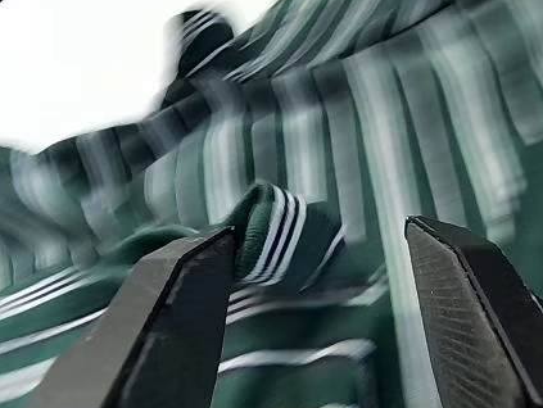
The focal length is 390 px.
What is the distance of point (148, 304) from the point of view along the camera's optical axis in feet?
0.212

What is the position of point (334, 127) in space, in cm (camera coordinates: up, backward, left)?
(3.9, -19.7, -3.2)

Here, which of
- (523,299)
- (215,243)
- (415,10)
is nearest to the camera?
(523,299)

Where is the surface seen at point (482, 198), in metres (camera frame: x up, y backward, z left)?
(0.002, -0.152, -0.085)

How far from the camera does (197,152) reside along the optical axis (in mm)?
215

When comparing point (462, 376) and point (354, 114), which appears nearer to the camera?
point (462, 376)

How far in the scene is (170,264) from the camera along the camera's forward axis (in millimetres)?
73

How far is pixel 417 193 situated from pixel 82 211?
7.06 inches

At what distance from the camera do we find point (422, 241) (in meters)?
0.085

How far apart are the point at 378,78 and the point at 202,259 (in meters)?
0.160

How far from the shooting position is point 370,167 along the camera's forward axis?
0.583 ft

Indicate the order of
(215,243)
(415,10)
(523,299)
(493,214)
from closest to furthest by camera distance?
(523,299)
(215,243)
(493,214)
(415,10)

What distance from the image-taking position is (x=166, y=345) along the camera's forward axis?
6.2 cm

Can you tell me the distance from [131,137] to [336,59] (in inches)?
4.97

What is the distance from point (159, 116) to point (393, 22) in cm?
14.2

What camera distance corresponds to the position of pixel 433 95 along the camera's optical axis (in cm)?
18.5

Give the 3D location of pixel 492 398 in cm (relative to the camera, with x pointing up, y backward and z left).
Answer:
(-2.9, -5.5, -3.3)

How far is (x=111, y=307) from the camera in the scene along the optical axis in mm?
66

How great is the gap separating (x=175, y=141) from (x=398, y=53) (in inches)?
5.16

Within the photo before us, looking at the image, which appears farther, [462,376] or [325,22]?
[325,22]

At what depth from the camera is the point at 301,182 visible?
185 mm

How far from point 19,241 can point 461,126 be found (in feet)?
0.787

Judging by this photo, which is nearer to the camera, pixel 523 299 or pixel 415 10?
pixel 523 299
